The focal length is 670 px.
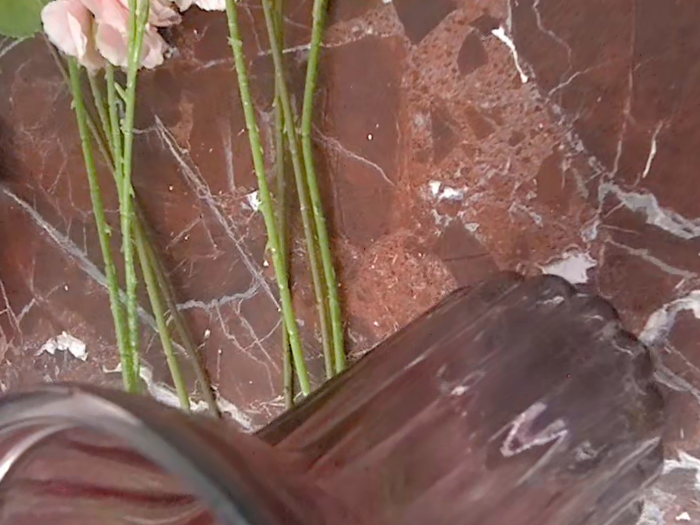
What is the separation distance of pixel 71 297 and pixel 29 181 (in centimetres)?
8.7

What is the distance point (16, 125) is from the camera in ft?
1.626

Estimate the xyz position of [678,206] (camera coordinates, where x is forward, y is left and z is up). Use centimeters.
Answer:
(25.5, -12.6, 2.0)

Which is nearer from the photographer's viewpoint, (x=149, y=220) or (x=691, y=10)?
(x=691, y=10)

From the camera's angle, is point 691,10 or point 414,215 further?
point 414,215

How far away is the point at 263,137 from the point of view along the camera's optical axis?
1.210 feet

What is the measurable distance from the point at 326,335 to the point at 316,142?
3.64 inches

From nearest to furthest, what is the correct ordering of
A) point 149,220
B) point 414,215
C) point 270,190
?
1. point 414,215
2. point 270,190
3. point 149,220

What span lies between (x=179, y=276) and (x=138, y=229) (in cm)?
3.8

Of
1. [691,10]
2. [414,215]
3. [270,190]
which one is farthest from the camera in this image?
[270,190]

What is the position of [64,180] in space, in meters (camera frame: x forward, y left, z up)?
(0.466, 0.192, 0.051)

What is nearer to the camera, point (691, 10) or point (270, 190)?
point (691, 10)

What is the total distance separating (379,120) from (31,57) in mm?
291

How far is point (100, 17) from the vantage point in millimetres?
370

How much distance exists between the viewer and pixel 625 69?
265 millimetres

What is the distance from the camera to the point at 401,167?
0.322m

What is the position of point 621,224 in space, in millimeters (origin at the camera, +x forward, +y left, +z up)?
(267, -109, 14)

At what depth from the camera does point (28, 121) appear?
1.601 feet

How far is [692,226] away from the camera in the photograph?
0.252 metres

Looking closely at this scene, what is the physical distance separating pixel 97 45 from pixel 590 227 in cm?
27.5

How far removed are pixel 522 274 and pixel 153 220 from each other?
23.5 cm

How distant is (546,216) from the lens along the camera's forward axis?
28.3 centimetres

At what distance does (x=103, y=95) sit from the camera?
43.9 cm
